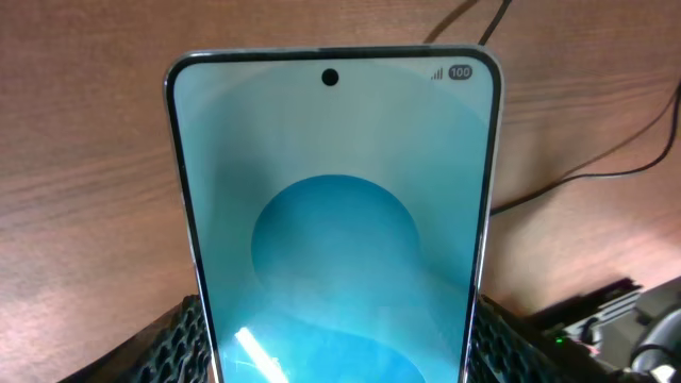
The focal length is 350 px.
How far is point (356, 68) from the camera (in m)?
0.072
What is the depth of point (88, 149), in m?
0.198
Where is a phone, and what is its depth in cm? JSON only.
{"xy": [334, 138], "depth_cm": 7.7}
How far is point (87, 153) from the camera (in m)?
0.199
